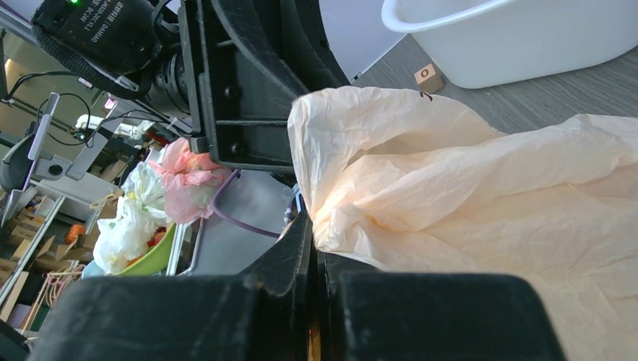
distance from camera to pixel [299, 74]? Give it in m. A rough figure will do.
=> 0.18 m.
What is the distance between the camera and pixel [206, 71]? Give it in m. A rough figure will do.
=> 0.16 m.
What distance is pixel [130, 152] from the camera at? Give it in m. A rough figure will do.
=> 1.33 m.
Pixel [499, 86] and pixel [206, 71]: distance? Give it in m. A rough figure will do.
=> 0.39 m.
